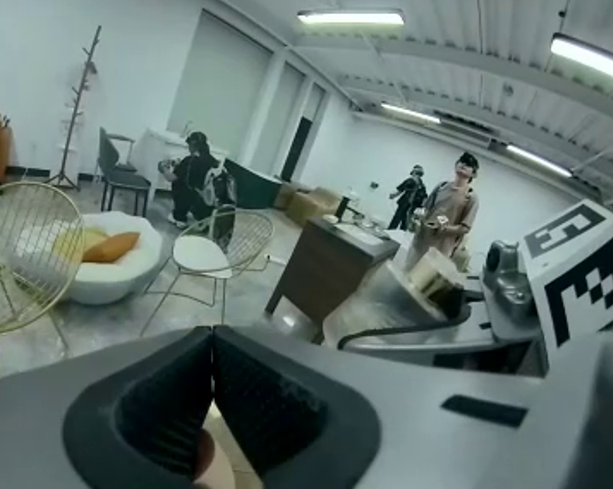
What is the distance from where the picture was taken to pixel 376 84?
455.1cm

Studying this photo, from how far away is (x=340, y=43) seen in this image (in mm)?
3154

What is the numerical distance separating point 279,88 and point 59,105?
3525 mm

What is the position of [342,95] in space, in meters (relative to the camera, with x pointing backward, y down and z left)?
(-5.246, -3.129, -0.943)

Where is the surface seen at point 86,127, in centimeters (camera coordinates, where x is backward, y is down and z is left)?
(-186.7, -121.3, 223.0)

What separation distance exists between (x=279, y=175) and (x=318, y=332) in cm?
394.6

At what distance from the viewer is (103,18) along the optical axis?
4.653 feet

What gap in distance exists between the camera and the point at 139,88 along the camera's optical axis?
214.3 cm

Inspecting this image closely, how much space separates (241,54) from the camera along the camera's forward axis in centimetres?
312.0

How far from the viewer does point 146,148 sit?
2.514m

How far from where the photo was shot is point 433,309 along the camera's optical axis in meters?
0.184

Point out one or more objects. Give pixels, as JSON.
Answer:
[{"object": "gold wire chair", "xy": [4, 268]}]

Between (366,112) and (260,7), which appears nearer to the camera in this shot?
(260,7)

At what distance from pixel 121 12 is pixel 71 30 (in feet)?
1.884

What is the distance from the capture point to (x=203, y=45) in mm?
2573

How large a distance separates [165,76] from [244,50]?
1438 mm

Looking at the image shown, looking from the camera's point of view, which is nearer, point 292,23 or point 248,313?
point 248,313

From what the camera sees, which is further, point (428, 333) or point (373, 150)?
point (373, 150)
